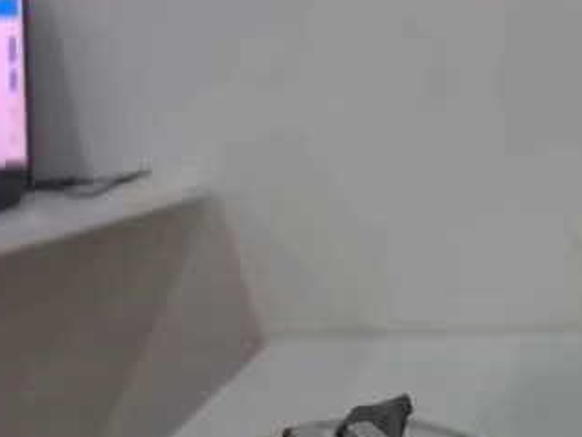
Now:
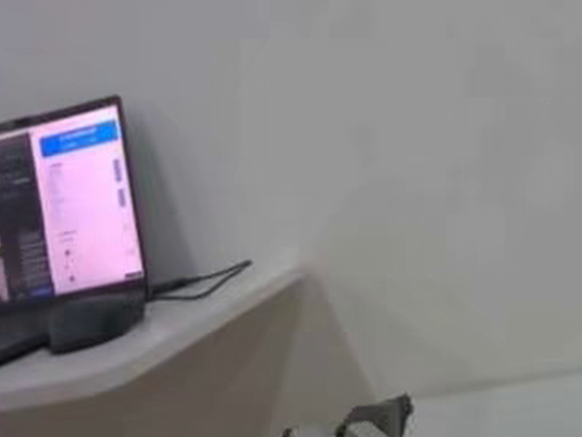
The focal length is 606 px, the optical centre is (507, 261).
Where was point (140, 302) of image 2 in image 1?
[18, 190]
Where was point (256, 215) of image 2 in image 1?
[162, 126]
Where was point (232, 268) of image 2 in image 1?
[128, 175]
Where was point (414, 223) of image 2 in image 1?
[326, 161]
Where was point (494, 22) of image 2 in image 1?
out of view
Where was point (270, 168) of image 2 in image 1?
[186, 79]
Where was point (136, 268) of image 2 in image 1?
[19, 157]
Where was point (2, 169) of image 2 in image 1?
out of view
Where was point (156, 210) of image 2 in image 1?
[53, 101]
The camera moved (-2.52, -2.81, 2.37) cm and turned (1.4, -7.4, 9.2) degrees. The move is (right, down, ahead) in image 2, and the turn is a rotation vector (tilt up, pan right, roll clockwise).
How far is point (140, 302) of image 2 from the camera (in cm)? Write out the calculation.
Match in image 1: (18, 190)
Lens distortion: too large to triangulate
Estimated depth ~ 62.0 cm
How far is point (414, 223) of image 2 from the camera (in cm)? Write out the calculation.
Match in image 1: (326, 161)
Lens distortion: small
With the camera's turn undone = (326, 161) rotated by (-1.4, 7.4, -9.2) degrees = (397, 202)
Shift in y = 202 - 223 = -21 px
Pixels from centre = 202 - 261 = -59 px
Depth = (focal length * move down - pixels from centre * move ahead) / shift = (606 * (-2.81) - (-59) * 2.37) / (-21) = (-1702.86 - (-139.83)) / (-21) = -1563.03 / (-21) = 74.4 cm
